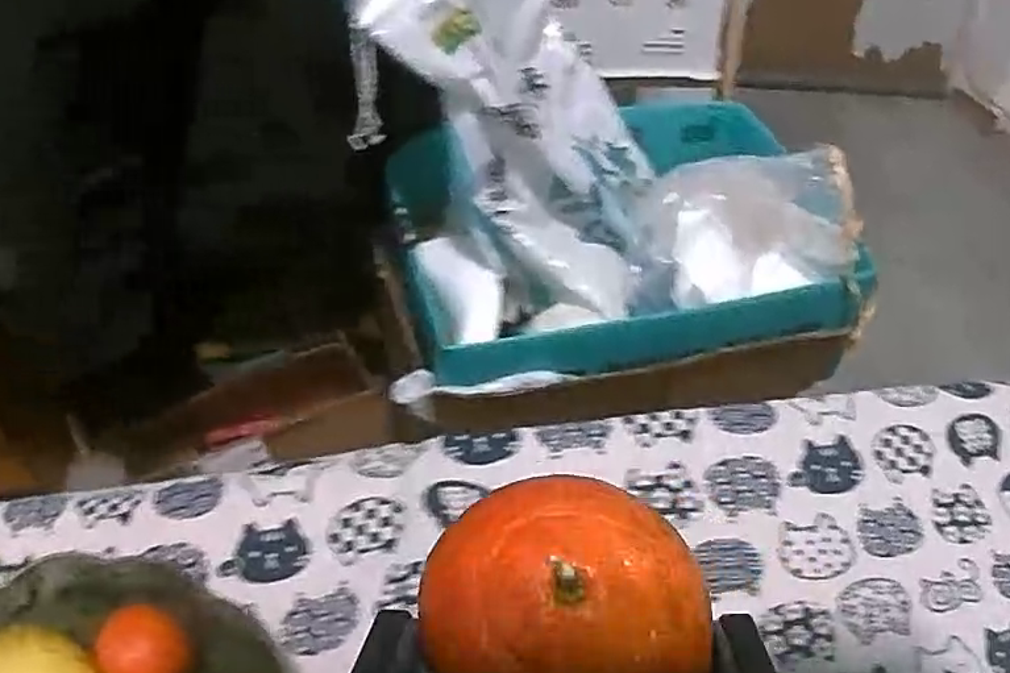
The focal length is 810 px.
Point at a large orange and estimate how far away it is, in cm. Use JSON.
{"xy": [560, 601], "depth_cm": 9.9}
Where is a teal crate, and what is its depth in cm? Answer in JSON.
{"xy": [684, 131], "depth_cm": 74.4}
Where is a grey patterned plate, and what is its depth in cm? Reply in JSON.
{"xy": [70, 594], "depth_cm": 35.6}
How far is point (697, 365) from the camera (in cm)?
58.8
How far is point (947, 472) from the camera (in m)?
0.441
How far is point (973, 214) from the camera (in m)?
1.370
